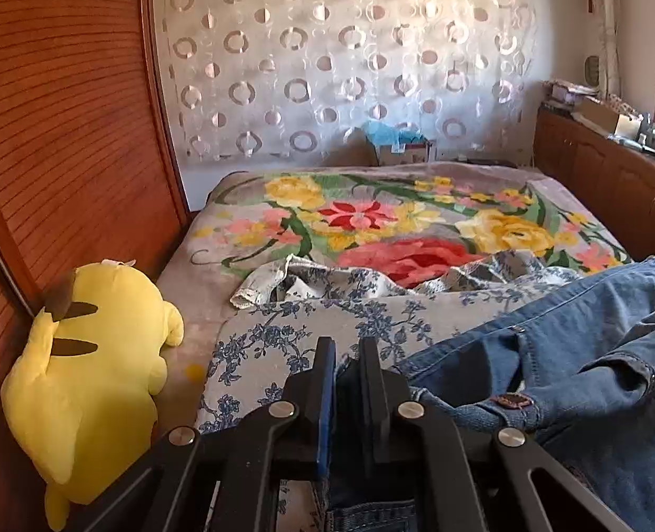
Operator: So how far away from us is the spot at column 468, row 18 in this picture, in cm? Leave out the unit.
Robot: 127
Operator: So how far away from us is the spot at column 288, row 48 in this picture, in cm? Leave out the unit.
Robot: 142
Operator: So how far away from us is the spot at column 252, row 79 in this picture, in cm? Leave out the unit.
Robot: 151
